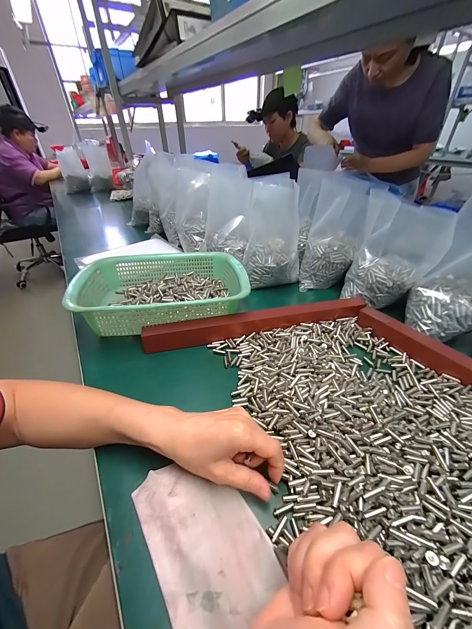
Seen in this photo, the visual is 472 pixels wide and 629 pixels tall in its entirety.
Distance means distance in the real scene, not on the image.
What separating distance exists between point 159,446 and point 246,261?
1.366 ft

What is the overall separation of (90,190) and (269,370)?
160.1 cm

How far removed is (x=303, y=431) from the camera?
27.5 centimetres

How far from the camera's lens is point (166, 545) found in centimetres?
20.8

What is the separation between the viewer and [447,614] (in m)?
0.172

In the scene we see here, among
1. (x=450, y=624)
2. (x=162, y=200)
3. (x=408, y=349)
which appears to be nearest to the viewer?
(x=450, y=624)

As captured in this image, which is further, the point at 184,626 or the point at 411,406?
the point at 411,406

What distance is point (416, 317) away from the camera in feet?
1.365

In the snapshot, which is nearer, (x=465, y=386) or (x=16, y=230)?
(x=465, y=386)

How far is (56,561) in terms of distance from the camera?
12.46 inches

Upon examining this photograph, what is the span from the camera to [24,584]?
0.299 meters

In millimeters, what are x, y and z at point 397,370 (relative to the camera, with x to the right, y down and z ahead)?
(239, 83, 365)

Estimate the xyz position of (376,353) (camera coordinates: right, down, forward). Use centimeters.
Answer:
(22.7, 6.3, 39.8)

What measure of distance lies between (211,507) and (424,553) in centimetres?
17.6

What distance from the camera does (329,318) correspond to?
45.6 cm

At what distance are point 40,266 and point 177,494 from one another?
8.498 ft

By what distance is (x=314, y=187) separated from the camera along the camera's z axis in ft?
1.812

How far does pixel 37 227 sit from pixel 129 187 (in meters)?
0.961

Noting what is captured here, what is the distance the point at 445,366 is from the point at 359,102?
1.018 metres

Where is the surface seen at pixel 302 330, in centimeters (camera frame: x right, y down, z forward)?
(11.6, 2.9, 42.8)

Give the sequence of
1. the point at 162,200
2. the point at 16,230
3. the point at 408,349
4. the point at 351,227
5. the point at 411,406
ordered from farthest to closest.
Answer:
the point at 16,230, the point at 162,200, the point at 351,227, the point at 408,349, the point at 411,406

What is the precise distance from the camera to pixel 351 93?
90.9 centimetres
